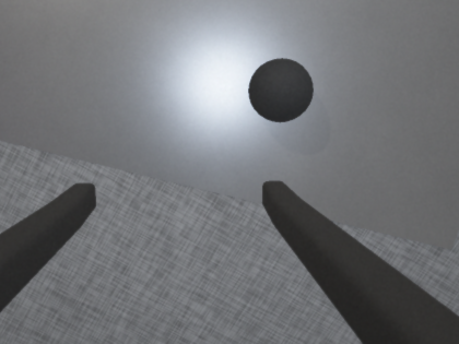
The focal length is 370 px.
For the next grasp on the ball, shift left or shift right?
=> I'd say right.
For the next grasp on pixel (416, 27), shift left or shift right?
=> I'd say right.
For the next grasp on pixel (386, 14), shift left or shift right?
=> I'd say right.
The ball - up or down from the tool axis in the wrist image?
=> Go up to aim at the ball.
